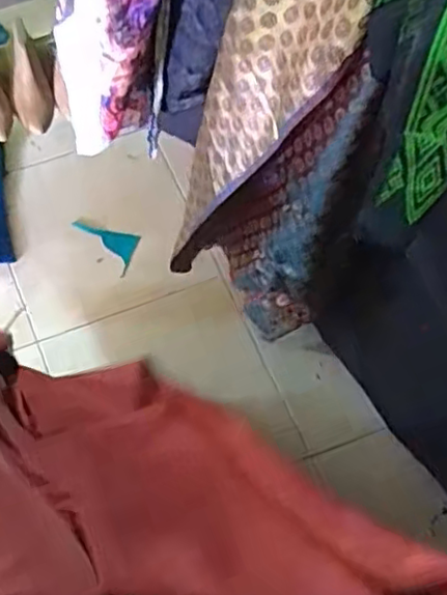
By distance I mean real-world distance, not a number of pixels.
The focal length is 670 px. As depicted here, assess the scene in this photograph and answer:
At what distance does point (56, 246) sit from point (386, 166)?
3.053ft

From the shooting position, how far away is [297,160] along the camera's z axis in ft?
2.512

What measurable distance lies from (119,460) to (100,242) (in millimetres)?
518

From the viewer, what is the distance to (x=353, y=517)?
74.0 centimetres

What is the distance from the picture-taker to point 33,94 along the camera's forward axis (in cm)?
125.1

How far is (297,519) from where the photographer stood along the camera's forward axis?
0.750m

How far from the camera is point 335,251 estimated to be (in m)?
1.058

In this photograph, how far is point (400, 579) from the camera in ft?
2.270

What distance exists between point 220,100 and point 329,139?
0.140 meters

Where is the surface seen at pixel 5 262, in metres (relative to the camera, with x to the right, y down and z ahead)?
(-0.463, -0.072, 1.364)

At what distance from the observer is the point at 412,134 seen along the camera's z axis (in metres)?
0.562

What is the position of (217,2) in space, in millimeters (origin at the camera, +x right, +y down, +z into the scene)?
(-14, -318, 773)

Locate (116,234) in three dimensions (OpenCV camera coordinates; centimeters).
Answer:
(-23.4, -12.9, 141.6)

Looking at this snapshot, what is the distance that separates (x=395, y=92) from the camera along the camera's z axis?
56.4 cm

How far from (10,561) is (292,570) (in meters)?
0.315

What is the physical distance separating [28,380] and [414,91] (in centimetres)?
76.0

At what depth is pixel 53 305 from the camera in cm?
135.2
